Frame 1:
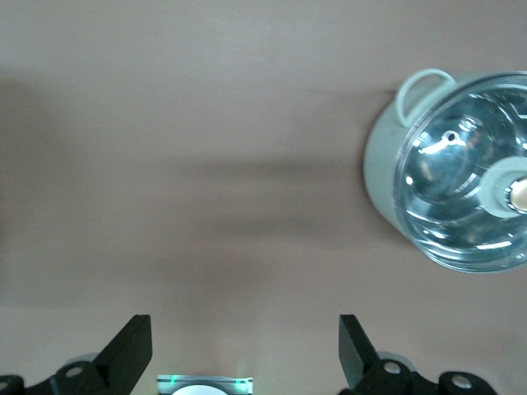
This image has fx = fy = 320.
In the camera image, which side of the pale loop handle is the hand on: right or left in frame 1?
Left.

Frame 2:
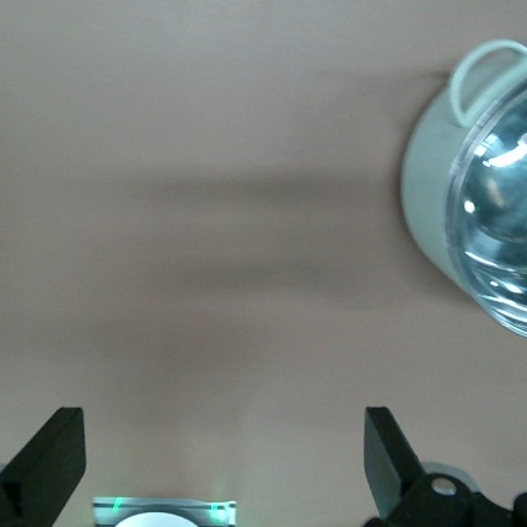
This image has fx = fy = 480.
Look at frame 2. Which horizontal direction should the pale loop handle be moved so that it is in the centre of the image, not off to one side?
Left.

